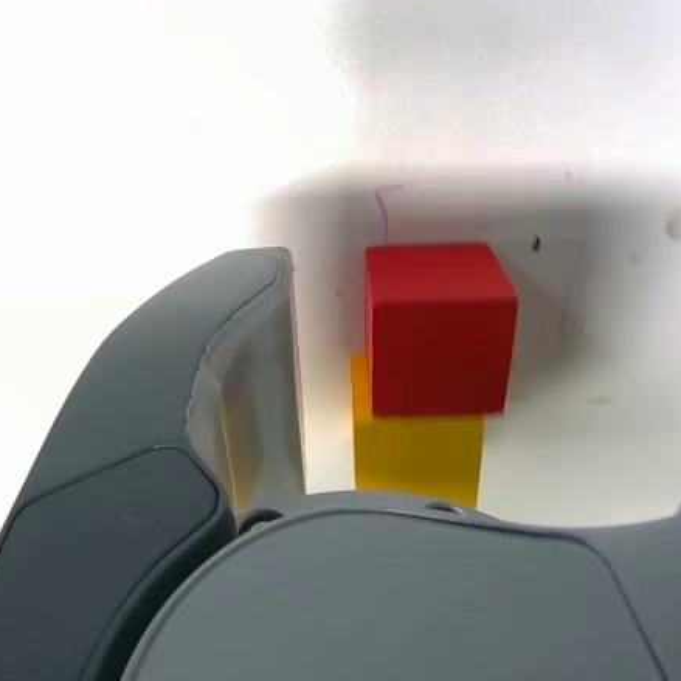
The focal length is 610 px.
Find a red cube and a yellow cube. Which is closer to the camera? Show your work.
Red cube: at (438, 300), depth ≈ 16.7 cm
Yellow cube: at (428, 456), depth ≈ 19.7 cm
Compare the depths: 16.7 < 19.7
Answer: red cube
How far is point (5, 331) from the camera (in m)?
0.226
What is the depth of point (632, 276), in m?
0.202
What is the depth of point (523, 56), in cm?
17.3
